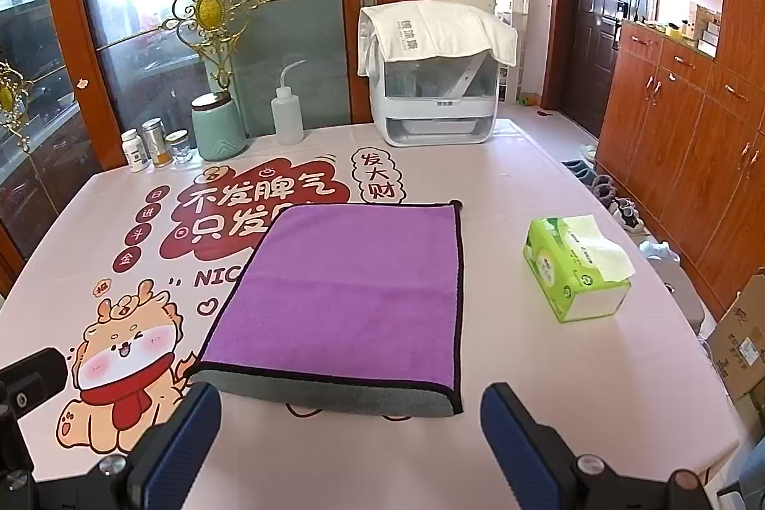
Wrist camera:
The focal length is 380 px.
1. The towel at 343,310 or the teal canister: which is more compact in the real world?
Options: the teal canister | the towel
the teal canister
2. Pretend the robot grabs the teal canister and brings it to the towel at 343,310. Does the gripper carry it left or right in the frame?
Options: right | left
right
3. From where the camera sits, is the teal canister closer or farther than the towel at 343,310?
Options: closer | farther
farther
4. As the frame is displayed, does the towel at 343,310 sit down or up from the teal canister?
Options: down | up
down
